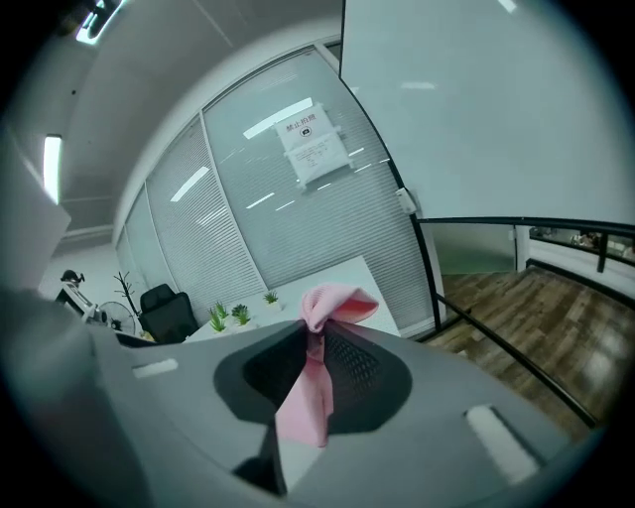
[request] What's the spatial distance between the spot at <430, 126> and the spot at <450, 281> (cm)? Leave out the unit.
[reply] 152.4
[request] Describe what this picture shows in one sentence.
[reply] A fisheye view of an office with frosted, striped glass partitions, a whiteboard, small potted plants on a white surface, and a gripper holding a pink cloth in the foreground.
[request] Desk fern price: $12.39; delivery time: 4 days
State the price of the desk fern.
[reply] $12.39
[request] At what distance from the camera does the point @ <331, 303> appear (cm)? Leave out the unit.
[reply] 10.6
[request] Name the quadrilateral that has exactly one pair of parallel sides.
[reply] A trapezoid (trapezium in British English)
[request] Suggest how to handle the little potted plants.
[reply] Hold them by the pots, keeping them upright.
